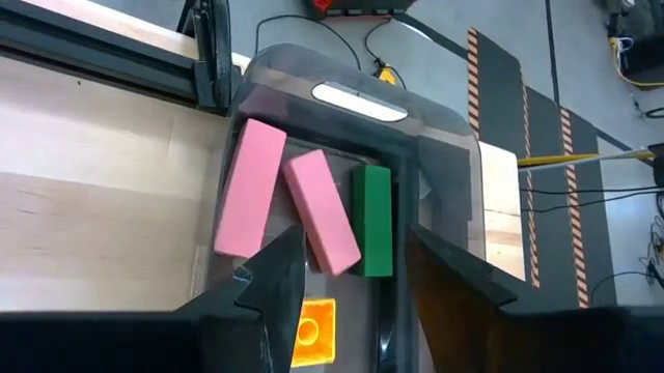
(1) where is the orange block at column 310, row 331 relative to the grey bin at column 436, row 155 in camera left/right, up/down, forward/back terms? I need it in cm. No need to be exact. Count right and down and forward as positive. Answer in JSON.
Solution: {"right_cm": -9, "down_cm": 10, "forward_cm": -7}
(2) To place the grey bin at column 436, row 155 at the green bar at column 370, row 220, would a person move it down or up in the picture? Answer in JSON.
Solution: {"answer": "down"}
(3) Right or left — which way should the gripper go to line up with the green bar at column 370, row 220? Answer in JSON.
Solution: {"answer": "right"}
